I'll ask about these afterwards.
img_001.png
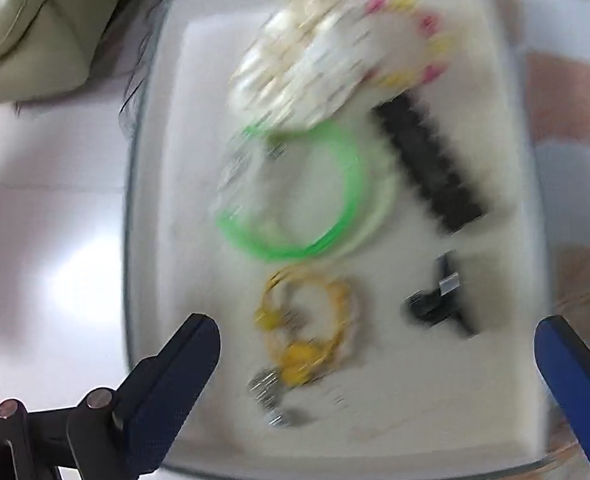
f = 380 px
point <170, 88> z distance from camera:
235 mm.
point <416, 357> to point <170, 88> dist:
224 mm.
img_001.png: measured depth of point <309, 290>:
198 mm.
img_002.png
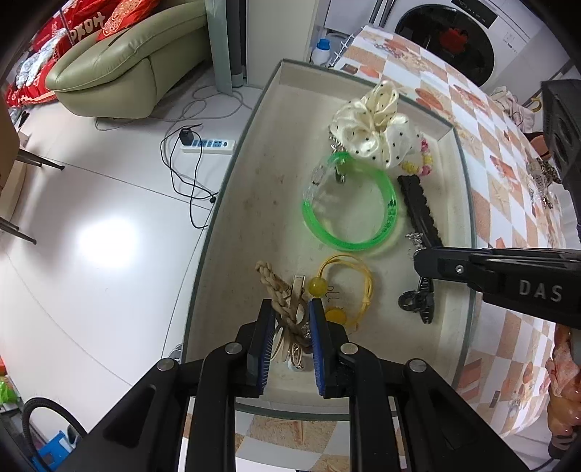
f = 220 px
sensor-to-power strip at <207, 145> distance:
808 mm.
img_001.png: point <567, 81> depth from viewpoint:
181 mm.
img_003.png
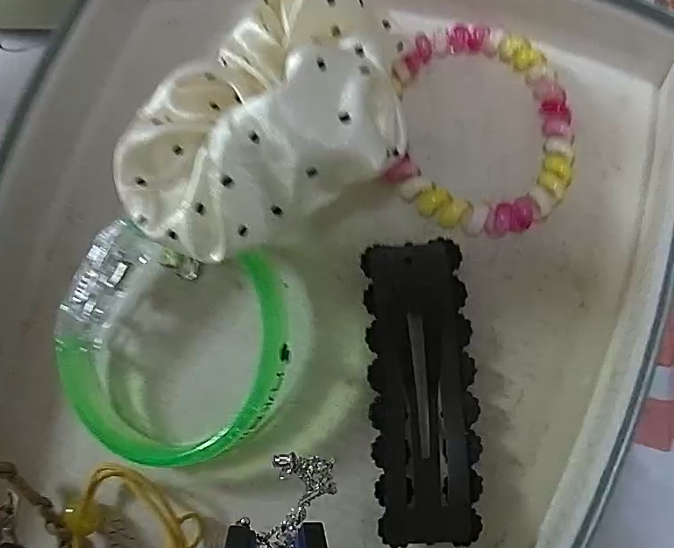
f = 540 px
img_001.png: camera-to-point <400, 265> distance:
190 mm.
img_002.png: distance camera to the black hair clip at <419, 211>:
180 mm.
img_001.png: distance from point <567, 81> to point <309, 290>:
206 mm.
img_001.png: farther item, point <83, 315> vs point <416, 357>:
Point <83, 315>.
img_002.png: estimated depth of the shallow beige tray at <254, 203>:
166 mm.
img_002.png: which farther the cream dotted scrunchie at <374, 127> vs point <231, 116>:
Point <231, 116>.
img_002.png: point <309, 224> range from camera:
166 mm.
